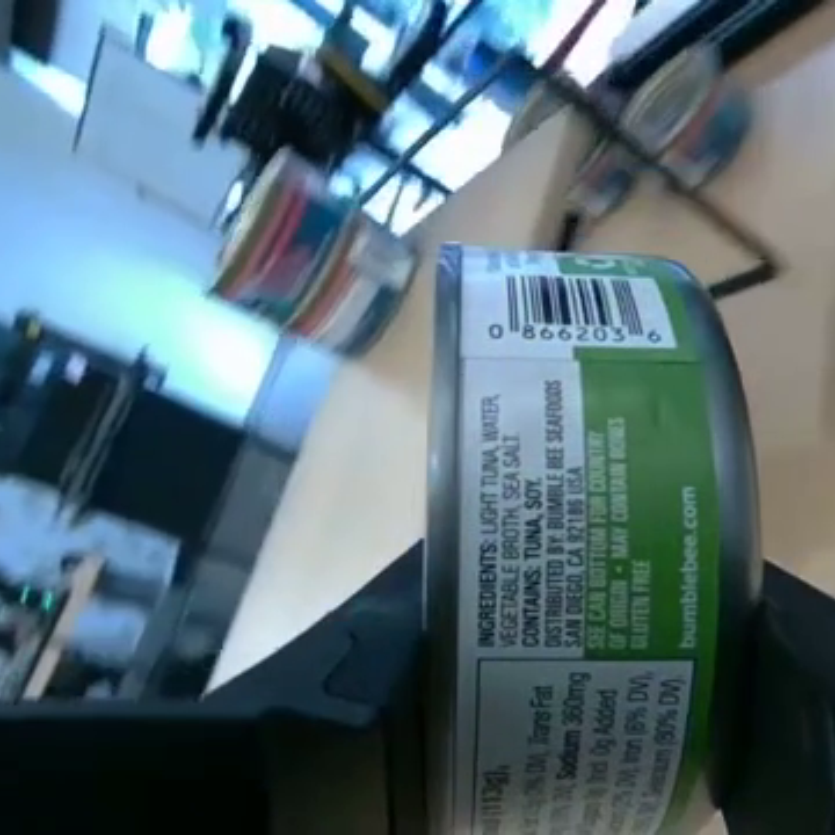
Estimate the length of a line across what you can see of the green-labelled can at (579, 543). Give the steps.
Physical span: about 3.5 cm
Endpoints: (428, 538), (757, 550)
Span in pixels = sqrt((757 - 428)^2 + (550 - 538)^2) = 329 px
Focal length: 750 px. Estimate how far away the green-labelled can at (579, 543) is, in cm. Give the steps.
Depth = focal length * physical span / span in pixels = 750 * 3.5 / 329 = 8.0 cm
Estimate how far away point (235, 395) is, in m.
3.984
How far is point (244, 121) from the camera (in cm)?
228.9
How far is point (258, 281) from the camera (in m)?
0.371
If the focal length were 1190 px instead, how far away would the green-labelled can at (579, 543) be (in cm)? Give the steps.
Depth = focal length * physical span / span in pixels = 1190 * 3.5 / 329 = 12.7 cm
